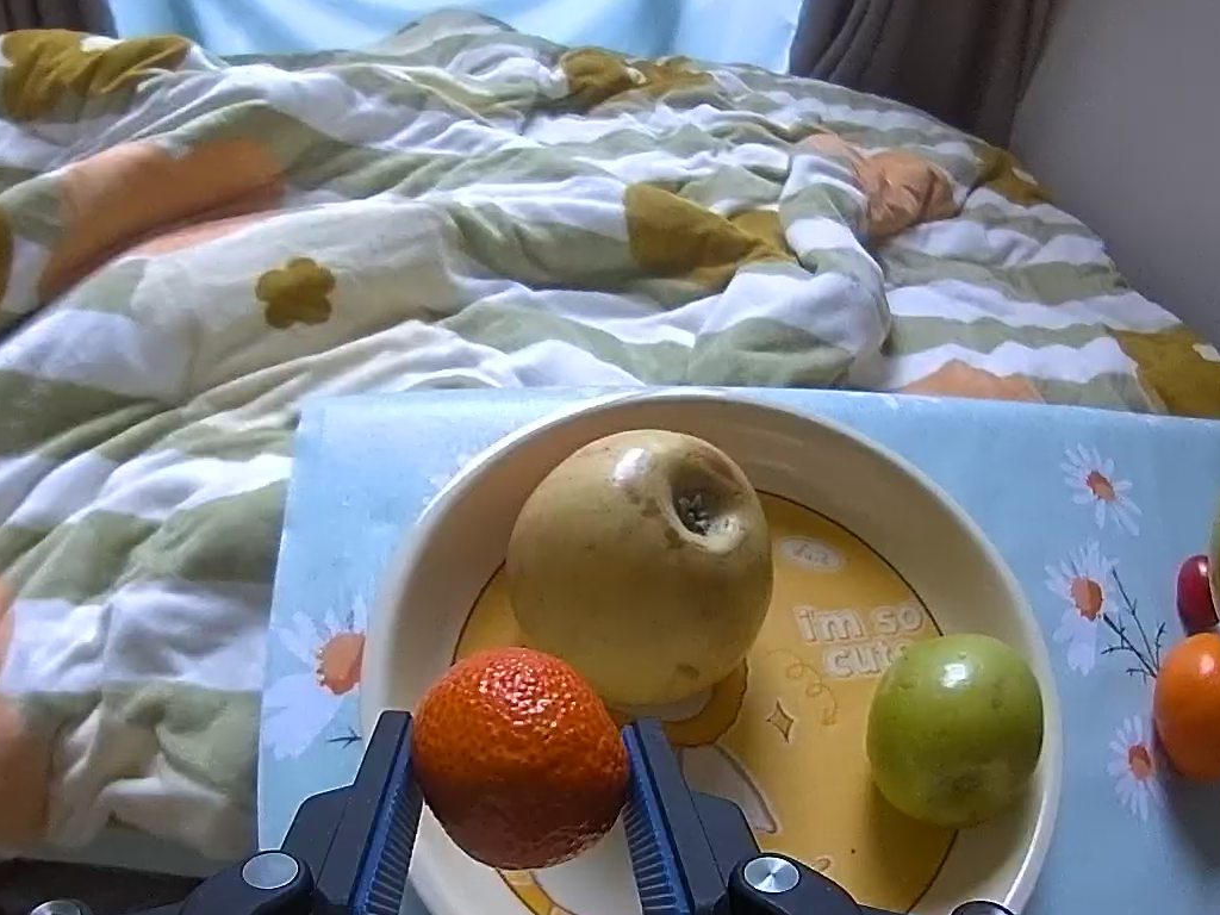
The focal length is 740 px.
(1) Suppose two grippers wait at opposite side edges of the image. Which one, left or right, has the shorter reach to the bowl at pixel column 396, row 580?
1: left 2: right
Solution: 1
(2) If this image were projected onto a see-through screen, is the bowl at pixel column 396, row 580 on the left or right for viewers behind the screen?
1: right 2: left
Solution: 1
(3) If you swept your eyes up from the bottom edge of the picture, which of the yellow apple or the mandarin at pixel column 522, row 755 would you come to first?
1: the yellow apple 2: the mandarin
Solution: 2
